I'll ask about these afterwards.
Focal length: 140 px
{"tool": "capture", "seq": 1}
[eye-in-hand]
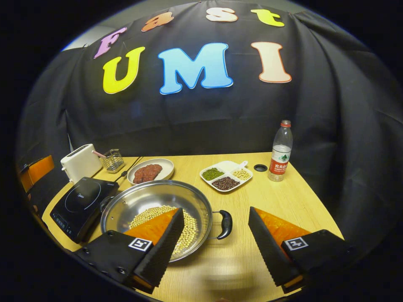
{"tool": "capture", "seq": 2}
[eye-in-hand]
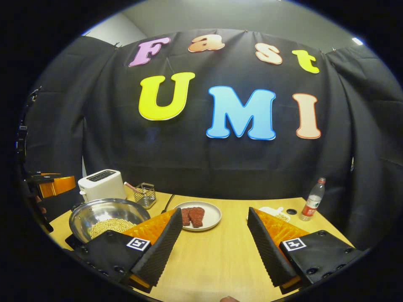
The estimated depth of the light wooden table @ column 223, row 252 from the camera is 29 cm.
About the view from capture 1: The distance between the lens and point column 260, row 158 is 57 cm.
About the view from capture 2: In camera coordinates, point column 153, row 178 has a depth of 75 cm.
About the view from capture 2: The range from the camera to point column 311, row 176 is 58 cm.
